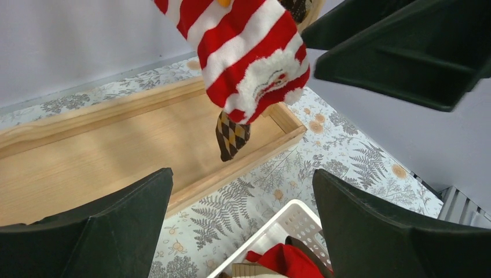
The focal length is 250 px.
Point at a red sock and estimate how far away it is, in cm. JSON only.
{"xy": [242, 36], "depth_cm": 15.5}
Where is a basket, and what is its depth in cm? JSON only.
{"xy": [295, 222], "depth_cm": 42.1}
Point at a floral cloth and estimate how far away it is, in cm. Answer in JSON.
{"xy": [205, 231], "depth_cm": 41.6}
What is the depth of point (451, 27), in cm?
12.6
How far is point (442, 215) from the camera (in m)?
0.580
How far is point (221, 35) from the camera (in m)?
0.159
